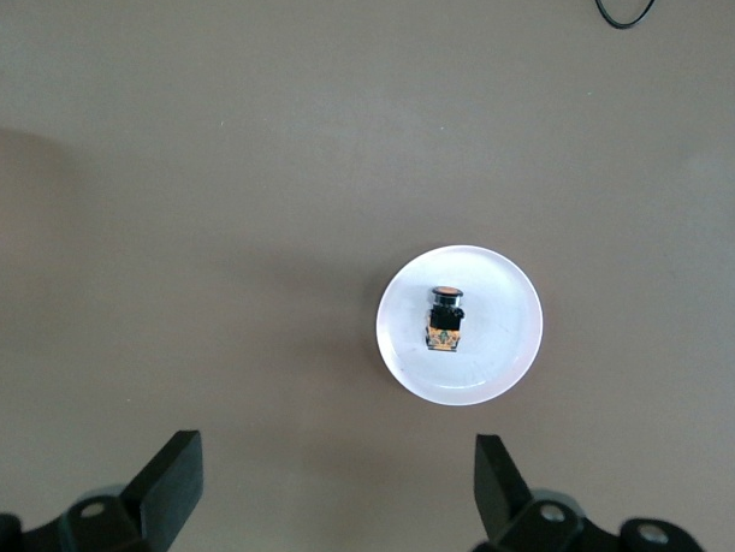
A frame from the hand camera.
Q: How far is the spot at (176, 295) from me, looking through this camera? No need to be exact. Spell it out.
A: Fifty-five centimetres.
Q: Point to a switch. (Use "None" if it's out of view.)
A: (444, 316)
